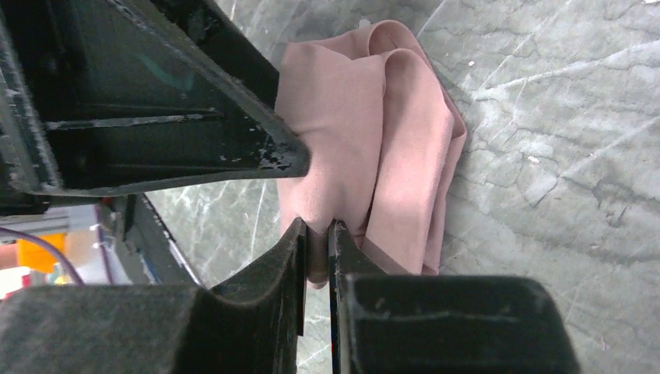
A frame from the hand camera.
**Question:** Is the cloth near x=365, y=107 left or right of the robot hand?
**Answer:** right

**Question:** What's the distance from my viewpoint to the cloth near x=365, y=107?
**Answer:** 13.0 cm

